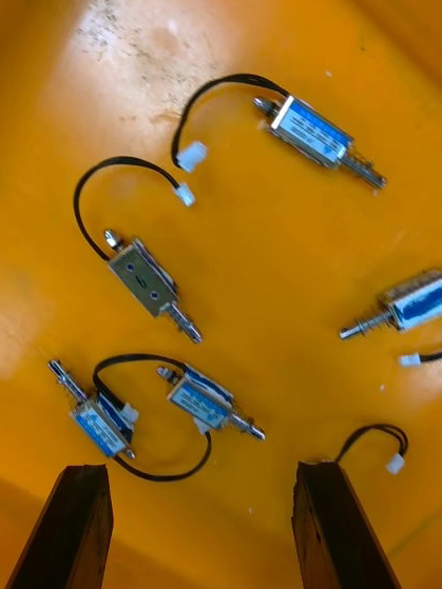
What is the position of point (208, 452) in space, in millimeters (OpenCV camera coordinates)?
(-6, 79, 210)

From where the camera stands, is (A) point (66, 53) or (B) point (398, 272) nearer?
(A) point (66, 53)

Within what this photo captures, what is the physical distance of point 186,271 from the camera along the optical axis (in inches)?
7.15

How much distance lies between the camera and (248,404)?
205 millimetres

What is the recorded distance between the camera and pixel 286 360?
0.199 metres

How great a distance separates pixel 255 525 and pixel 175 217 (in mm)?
172

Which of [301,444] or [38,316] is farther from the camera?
[301,444]

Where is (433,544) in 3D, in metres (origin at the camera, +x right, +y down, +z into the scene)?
(0.115, 0.136, 0.232)

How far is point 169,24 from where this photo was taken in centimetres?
15.1

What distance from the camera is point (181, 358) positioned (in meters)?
0.195

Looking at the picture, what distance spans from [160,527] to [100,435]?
0.245 ft

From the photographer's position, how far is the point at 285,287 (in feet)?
0.616

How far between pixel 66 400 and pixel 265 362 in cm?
9.7

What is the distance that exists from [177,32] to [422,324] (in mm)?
165

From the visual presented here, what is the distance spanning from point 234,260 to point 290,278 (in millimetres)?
27

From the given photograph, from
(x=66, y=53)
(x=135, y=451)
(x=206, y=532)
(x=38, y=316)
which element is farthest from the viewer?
(x=206, y=532)

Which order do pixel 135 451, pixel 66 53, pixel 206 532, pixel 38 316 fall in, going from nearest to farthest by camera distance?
pixel 66 53 < pixel 38 316 < pixel 135 451 < pixel 206 532

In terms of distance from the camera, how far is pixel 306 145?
15.5cm

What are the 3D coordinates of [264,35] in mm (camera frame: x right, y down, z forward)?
(17, -99, 154)

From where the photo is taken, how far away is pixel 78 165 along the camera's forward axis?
0.164 m

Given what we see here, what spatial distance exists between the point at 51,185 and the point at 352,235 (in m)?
0.130

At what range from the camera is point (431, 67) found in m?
0.159

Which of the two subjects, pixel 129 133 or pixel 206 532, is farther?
pixel 206 532
